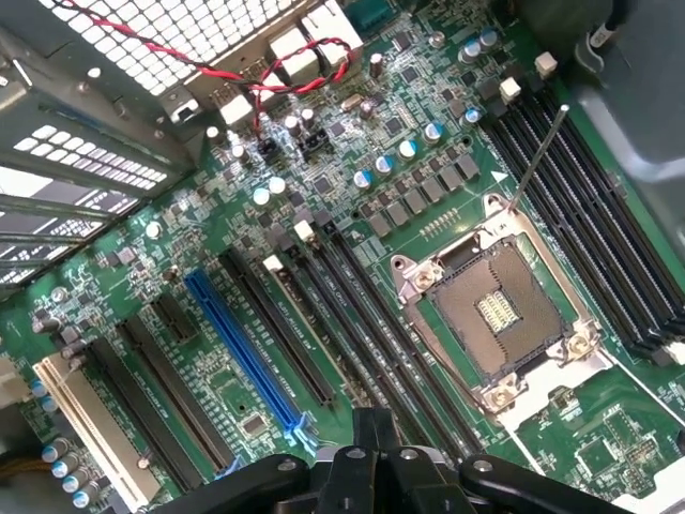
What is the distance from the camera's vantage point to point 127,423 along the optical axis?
0.216m

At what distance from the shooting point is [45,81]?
0.111m

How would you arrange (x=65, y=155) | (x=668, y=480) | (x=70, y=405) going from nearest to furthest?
(x=65, y=155) → (x=668, y=480) → (x=70, y=405)

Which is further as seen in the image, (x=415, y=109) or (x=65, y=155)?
(x=415, y=109)

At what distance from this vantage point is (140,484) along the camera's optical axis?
204 mm

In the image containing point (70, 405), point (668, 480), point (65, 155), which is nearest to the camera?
point (65, 155)

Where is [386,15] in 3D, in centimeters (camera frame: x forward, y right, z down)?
(20.7, 2.2, -12.2)

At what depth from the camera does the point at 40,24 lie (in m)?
0.110

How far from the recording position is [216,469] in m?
0.210

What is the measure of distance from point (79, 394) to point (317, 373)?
11.7 cm

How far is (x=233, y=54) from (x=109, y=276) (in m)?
0.126

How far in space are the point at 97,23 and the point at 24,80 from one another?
2.7 centimetres

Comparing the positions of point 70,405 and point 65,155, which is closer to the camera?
point 65,155

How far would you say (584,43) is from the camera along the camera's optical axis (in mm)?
188

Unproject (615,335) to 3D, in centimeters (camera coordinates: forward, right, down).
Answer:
(21.3, 14.0, 3.8)

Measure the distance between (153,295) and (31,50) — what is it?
0.414 feet

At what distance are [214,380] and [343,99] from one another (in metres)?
0.158

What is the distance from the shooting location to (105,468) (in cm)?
20.1

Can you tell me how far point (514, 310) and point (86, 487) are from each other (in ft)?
0.771

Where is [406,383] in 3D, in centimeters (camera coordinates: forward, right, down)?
(21.1, 3.2, 6.1)

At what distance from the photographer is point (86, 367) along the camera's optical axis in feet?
0.705

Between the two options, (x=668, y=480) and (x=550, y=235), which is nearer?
(x=668, y=480)

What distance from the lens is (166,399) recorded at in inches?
8.47
